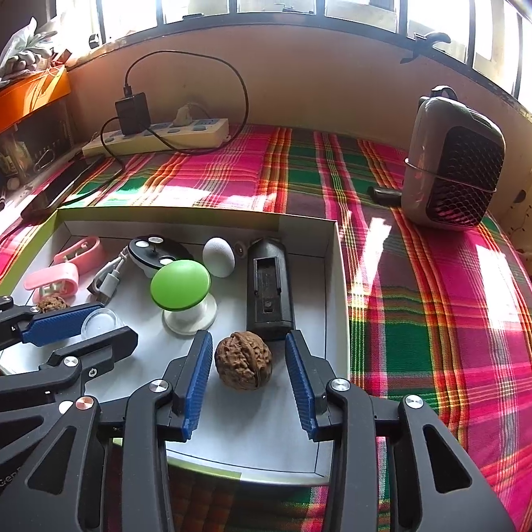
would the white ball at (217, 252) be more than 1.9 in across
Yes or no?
No.

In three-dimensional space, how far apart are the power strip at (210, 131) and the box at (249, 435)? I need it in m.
About 0.342 m.

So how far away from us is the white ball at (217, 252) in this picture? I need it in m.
About 0.154 m.

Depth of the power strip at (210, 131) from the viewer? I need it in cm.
About 30.4 cm.

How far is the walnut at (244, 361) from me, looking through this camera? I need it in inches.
About 4.3 in.

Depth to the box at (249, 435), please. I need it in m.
About 0.107 m.

